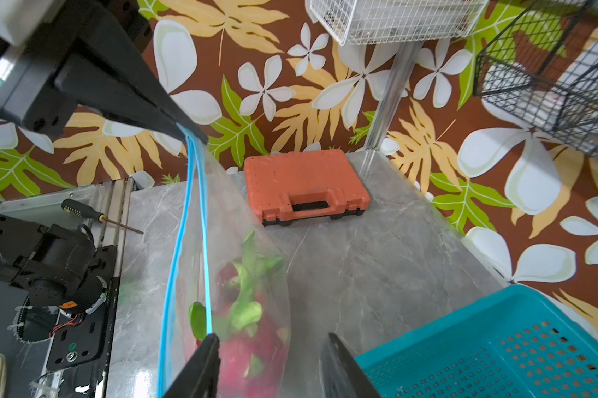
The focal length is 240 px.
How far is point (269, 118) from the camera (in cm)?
62.5
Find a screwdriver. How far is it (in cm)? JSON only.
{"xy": [76, 207], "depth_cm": 52.0}
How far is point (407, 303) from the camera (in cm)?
43.3
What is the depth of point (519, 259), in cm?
46.2
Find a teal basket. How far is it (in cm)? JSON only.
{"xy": [504, 362], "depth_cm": 37.1}
